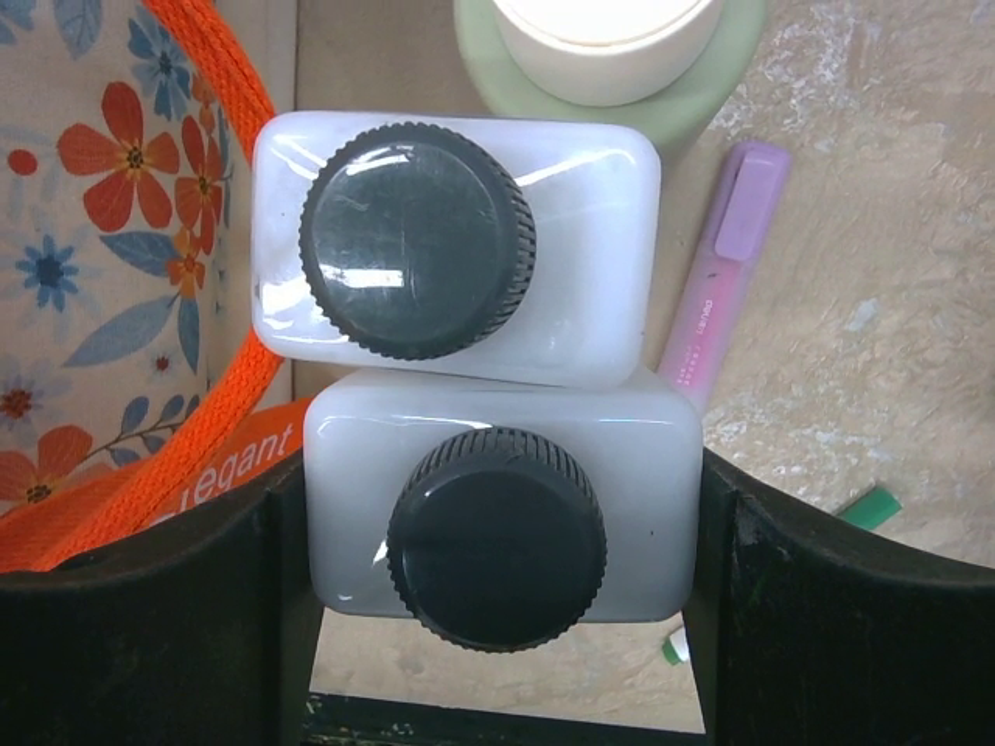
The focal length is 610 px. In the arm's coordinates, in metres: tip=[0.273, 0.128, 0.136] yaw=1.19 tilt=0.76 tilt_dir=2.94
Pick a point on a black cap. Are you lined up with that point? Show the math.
Black cap: at (498, 536)
Going straight down, the gripper lands at: (503, 446)
Gap right in the picture ≈ 0.011 m
Gap up in the picture ≈ 0.002 m
Picture right, in the arm's axes = (cos(yaw), sin(yaw)) = (cos(1.19), sin(1.19)) = (0.372, 0.928)
Picture up, in the arm's axes = (-sin(yaw), cos(yaw)) = (-0.928, 0.372)
Move = gap right × picture right + gap up × picture up = 0.011 × (0.372, 0.928) + 0.002 × (-0.928, 0.372) = (0.002, 0.011) m
Target = tip + move = (0.273, 0.128) + (0.002, 0.011) = (0.275, 0.139) m
Distance to move = √(0.002² + 0.011²) = 0.011 m
Lined up (within 0.02 m)? 0.011 < 0.02, so yes
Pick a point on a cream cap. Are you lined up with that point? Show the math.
Cream cap: at (610, 47)
Going straight down, the gripper lands at: (503, 446)
Gap right in the picture ≈ 0.026 m
Gap up in the picture ≈ 0.078 m
Picture right, in the arm's axes = (cos(yaw), sin(yaw)) = (cos(1.19), sin(1.19)) = (0.372, 0.928)
Picture up, in the arm's axes = (-sin(yaw), cos(yaw)) = (-0.928, 0.372)
Move = gap right × picture right + gap up × picture up = 0.026 × (0.372, 0.928) + 0.078 × (-0.928, 0.372) = (-0.063, 0.053) m
Target = tip + move = (0.273, 0.128) + (-0.063, 0.053) = (0.210, 0.181) m
Distance to move = √((-0.063)² + 0.053²) = 0.082 m
Lined up (within 0.02 m)? 0.082 ≥ 0.02, so no
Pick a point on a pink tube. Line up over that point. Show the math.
Pink tube: at (723, 264)
Going straight down, the gripper lands at: (503, 446)
Gap right in the picture ≈ 0.069 m
Gap up in the picture ≈ 0.047 m
Picture right, in the arm's axes = (cos(yaw), sin(yaw)) = (cos(1.19), sin(1.19)) = (0.372, 0.928)
Picture up, in the arm's axes = (-sin(yaw), cos(yaw)) = (-0.928, 0.372)
Move = gap right × picture right + gap up × picture up = 0.069 × (0.372, 0.928) + 0.047 × (-0.928, 0.372) = (-0.018, 0.082) m
Target = tip + move = (0.273, 0.128) + (-0.018, 0.082) = (0.255, 0.210) m
Distance to move = √((-0.018)² + 0.082²) = 0.084 m
Lined up already (within 0.02 m)? 0.084 ≥ 0.02, so no
